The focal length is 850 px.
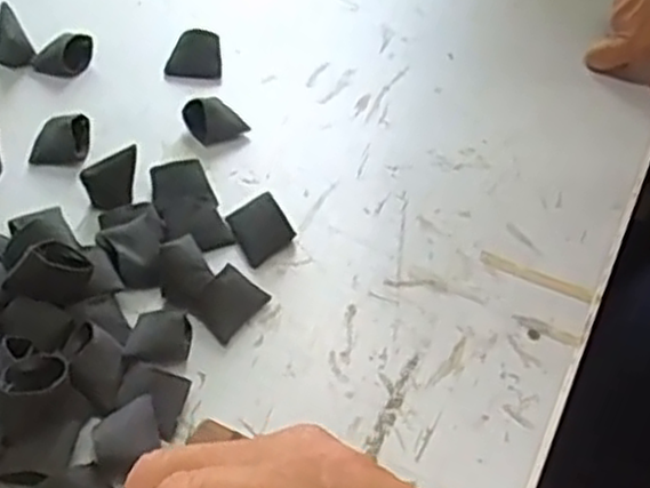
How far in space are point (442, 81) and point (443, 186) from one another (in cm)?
11.3

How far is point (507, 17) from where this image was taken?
0.737m

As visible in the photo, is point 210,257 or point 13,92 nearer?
point 210,257

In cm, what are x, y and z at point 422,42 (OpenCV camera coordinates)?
(7.9, -16.4, 71.0)

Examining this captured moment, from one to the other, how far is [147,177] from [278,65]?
0.158 metres

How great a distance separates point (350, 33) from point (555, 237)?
252 millimetres

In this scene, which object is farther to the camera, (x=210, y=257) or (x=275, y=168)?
(x=275, y=168)

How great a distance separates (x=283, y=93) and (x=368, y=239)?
15.3 cm

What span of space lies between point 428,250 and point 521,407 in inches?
4.99

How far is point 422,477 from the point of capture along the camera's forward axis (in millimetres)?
472

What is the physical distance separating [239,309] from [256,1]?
32.8 centimetres

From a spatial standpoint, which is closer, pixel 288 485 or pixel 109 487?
pixel 288 485

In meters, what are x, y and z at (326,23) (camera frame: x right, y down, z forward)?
(0.001, -0.185, 0.727)

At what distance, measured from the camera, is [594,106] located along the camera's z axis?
680 mm

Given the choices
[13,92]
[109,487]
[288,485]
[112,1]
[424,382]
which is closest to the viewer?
[288,485]

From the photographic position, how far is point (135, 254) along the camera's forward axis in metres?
0.530

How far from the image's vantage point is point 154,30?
709 mm

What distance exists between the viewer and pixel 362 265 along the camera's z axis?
56.3 cm

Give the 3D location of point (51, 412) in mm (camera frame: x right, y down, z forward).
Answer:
(-151, 93, 459)

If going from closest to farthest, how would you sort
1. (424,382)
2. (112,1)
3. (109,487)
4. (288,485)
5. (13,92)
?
(288,485) < (109,487) < (424,382) < (13,92) < (112,1)

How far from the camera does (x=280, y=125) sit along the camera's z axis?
25.05 inches

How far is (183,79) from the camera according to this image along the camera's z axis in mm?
672

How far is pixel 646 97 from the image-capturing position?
0.681 metres
